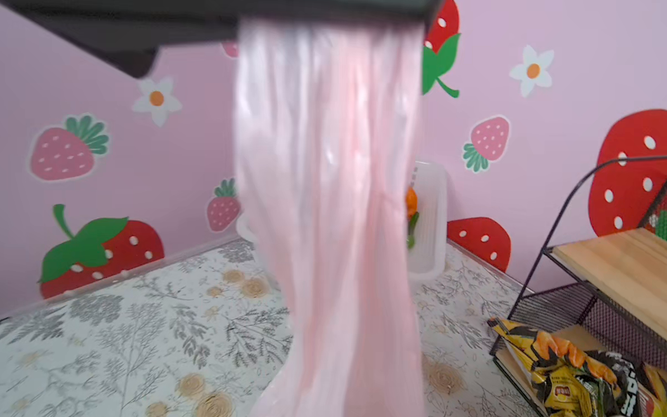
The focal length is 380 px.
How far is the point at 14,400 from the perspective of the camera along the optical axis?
14.45 inches

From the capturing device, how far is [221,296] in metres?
0.511

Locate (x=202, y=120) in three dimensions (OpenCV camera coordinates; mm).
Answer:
(-195, -120, 585)

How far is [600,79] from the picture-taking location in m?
0.498

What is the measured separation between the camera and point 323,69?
69 millimetres

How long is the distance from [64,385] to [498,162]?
2.137 feet

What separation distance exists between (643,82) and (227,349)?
1.931ft

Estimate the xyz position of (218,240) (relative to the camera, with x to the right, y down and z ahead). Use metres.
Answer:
(-0.207, 0.057, 0.687)

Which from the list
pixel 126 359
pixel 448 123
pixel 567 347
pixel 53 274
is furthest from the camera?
pixel 448 123

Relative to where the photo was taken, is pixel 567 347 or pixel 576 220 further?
pixel 576 220

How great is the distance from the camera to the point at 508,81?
0.589 metres

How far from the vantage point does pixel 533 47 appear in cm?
55.3

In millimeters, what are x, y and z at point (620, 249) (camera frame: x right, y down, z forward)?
(303, 41, 386)

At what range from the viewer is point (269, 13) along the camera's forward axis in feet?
0.222

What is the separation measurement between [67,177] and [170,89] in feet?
0.557

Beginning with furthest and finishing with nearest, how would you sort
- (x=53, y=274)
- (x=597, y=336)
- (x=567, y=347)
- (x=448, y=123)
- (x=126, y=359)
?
(x=448, y=123)
(x=53, y=274)
(x=597, y=336)
(x=126, y=359)
(x=567, y=347)

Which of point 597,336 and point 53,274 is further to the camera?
point 53,274

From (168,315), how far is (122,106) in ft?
0.854

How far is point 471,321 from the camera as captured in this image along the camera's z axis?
0.515 metres

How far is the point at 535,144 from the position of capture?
1.881 feet

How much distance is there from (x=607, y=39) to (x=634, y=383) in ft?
1.269

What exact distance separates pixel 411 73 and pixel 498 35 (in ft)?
1.993

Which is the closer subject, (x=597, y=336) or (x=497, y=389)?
(x=497, y=389)
